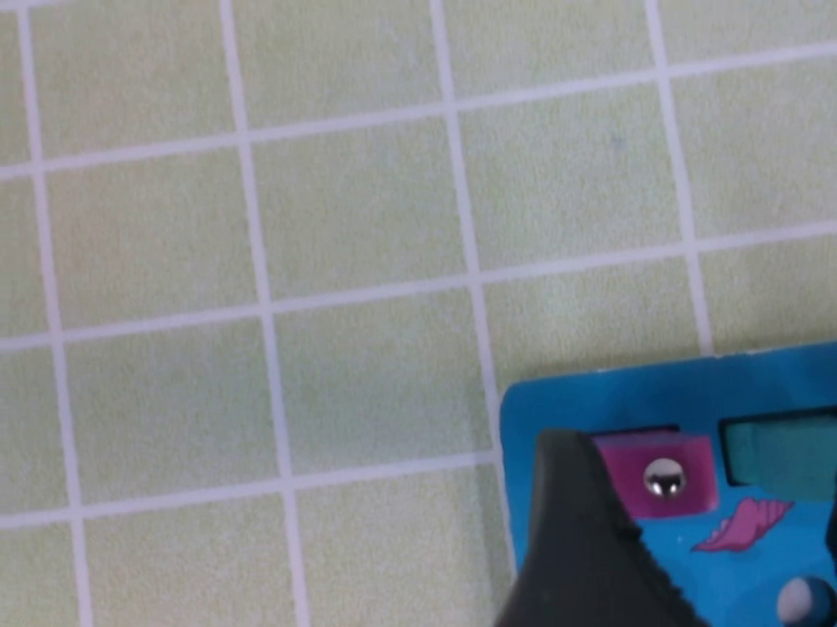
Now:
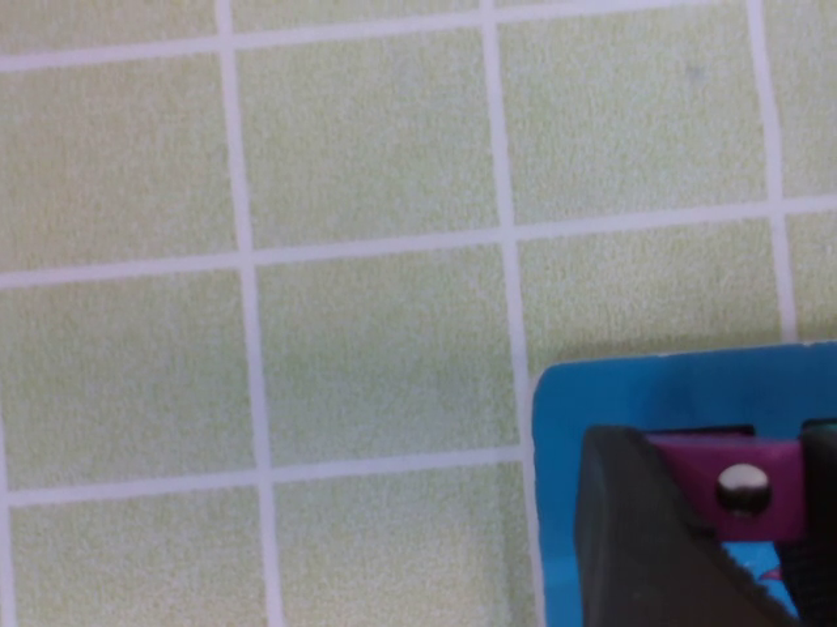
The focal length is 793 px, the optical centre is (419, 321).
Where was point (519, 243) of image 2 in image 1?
[484, 285]
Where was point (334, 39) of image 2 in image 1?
[328, 131]
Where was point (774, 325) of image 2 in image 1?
[694, 343]
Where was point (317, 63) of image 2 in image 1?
[316, 150]
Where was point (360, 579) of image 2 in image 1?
[368, 565]
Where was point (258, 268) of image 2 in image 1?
[275, 315]
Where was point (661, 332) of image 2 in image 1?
[602, 352]
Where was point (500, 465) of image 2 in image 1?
[477, 467]
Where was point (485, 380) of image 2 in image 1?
[462, 398]
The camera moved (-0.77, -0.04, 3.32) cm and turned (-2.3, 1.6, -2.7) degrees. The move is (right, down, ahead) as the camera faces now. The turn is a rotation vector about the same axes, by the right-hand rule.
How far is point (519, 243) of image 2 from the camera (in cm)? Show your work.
Match in image 1: (484, 285)
Lens distortion: small
With the camera's turn undone = (484, 285) rotated by (2.3, -1.6, 2.7) degrees = (464, 256)
Disparity in x = 464 − 519 = -55 px
Pixels from centre = 464 − 419 = 45 px
Depth = (focal length × move right − pixels from centre × move ahead) ÷ disparity = (793 × (-0.77) − 45 × 3.32) ÷ (-55) = (-610.61 − 149.4) ÷ (-55) = -760.01 ÷ (-55) = 13.8 cm
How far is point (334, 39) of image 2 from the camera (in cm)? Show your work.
Match in image 1: (328, 131)
Lens distortion: small
With the camera's turn undone = (328, 131) rotated by (2.3, -1.6, 2.7) degrees = (314, 92)
Disparity in y = 92 − 39 = 53 px
Pixels from centre = 92 − 321 = -229 px
Depth = (focal length × move down − pixels from centre × move ahead) ÷ disparity = (793 × (-0.04) − (-229) × 3.32) ÷ 53 = (-31.72 − (-760.28)) ÷ 53 = 728.56 ÷ 53 = 13.7 cm
